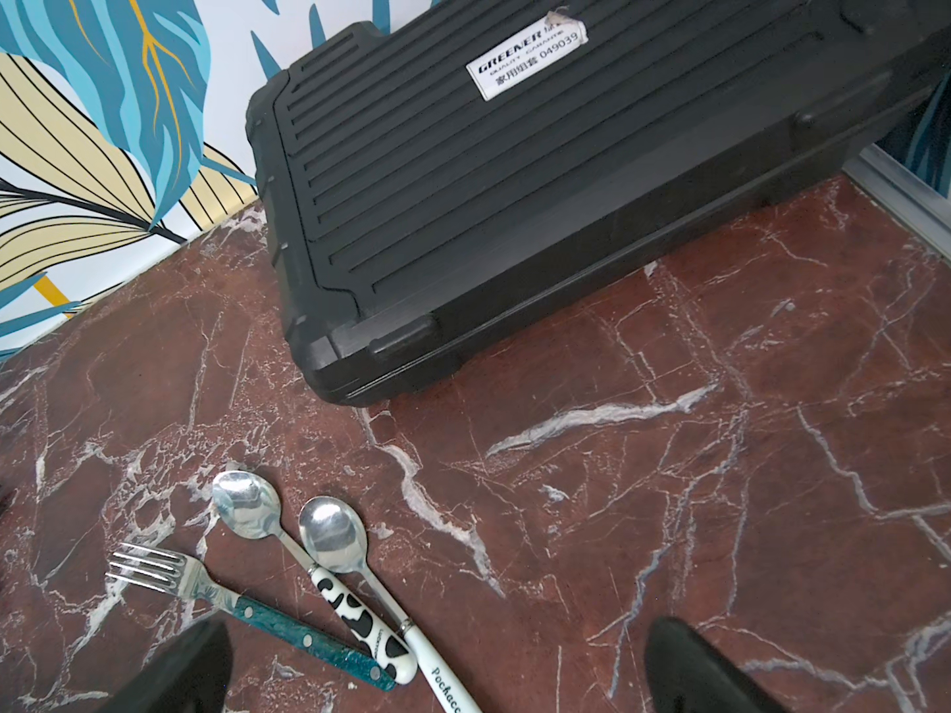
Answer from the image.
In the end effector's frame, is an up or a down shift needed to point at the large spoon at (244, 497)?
Down.
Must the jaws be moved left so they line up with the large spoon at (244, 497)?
Yes.
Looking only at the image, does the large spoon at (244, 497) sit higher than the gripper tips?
Yes.
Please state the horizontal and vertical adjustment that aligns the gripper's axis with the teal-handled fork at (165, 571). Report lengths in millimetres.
Left by 196mm, then down by 166mm.
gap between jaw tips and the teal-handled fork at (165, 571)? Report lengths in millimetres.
306mm.
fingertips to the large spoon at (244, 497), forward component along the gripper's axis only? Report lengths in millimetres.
168mm.
